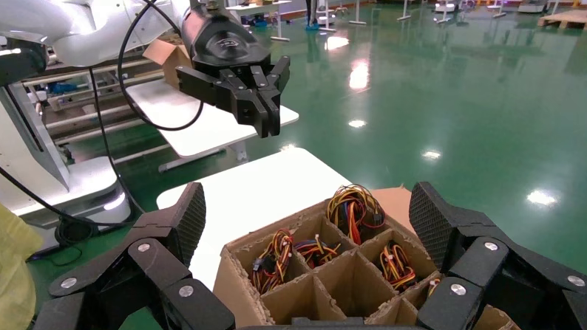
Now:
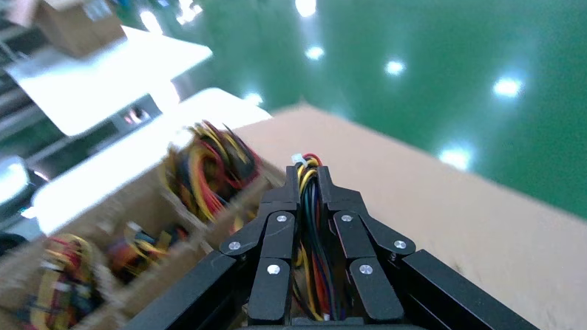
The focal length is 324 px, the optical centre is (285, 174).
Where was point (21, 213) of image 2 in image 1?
[103, 205]
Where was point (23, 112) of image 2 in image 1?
[124, 123]
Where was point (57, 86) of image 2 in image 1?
[168, 113]
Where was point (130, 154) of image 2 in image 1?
[234, 183]
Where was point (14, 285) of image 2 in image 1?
[246, 249]
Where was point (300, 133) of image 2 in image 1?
[405, 206]
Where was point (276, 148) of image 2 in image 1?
[393, 211]
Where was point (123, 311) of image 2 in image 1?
[317, 275]
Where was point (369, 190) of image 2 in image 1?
hidden
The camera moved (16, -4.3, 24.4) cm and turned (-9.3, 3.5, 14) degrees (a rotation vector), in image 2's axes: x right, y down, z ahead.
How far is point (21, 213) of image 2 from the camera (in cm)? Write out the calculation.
In image 1: (103, 205)
Lens distortion: small
Without the rotation = (103, 205) rotated by (9.3, -3.5, -14) degrees = (86, 200)
Parallax in x = 86 − 21 = 65 px
Pixels from centre = 86 − 285 = -199 px
Depth = (focal length × move right − pixels from centre × move ahead) ÷ parallax = (324 × 16 − (-199) × 24.4) ÷ 65 = (5184 − (-4855.6)) ÷ 65 = 10039.6 ÷ 65 = 154.5 cm
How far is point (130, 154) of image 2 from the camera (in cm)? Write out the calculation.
In image 1: (234, 183)
Lens distortion: small
Without the rotation = (234, 183) rotated by (9.3, -3.5, -14) degrees = (211, 145)
Parallax in x = 211 − 130 = 81 px
Pixels from centre = 211 − 285 = -74 px
Depth = (focal length × move right − pixels from centre × move ahead) ÷ parallax = (324 × 16 − (-74) × 24.4) ÷ 81 = (5184 − (-1805.6)) ÷ 81 = 6989.6 ÷ 81 = 86.3 cm
